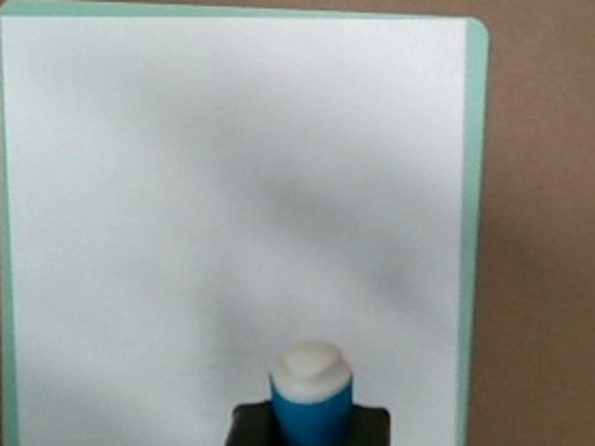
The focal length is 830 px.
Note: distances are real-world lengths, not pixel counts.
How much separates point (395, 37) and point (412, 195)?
0.240 feet

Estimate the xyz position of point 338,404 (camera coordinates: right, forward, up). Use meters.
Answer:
(0.008, 0.155, -0.033)

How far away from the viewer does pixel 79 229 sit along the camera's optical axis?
39.6 cm

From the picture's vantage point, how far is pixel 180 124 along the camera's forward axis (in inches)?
15.09

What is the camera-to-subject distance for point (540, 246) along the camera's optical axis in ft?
1.257

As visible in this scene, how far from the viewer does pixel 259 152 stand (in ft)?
1.257

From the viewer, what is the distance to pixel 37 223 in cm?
39.7

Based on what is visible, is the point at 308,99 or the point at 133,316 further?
the point at 133,316

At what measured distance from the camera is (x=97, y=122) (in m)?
0.386

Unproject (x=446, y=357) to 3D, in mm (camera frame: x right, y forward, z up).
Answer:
(72, 395, -64)

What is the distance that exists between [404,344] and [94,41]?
0.201 metres

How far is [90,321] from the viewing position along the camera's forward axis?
40.4 centimetres

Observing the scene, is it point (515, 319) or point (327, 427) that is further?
point (515, 319)

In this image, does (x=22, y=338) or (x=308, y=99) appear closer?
(x=308, y=99)

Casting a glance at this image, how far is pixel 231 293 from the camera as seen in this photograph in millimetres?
397

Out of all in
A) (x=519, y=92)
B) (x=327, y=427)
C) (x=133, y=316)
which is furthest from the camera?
(x=133, y=316)

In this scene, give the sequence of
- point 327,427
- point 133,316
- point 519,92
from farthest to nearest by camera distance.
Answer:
point 133,316 > point 519,92 > point 327,427

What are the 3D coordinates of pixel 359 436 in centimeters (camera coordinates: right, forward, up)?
(1.1, 14.8, -3.7)

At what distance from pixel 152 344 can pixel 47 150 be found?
103 millimetres

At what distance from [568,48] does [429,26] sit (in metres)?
0.065

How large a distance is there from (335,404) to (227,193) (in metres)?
0.242

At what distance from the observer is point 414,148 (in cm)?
37.7

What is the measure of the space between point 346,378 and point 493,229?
0.793ft
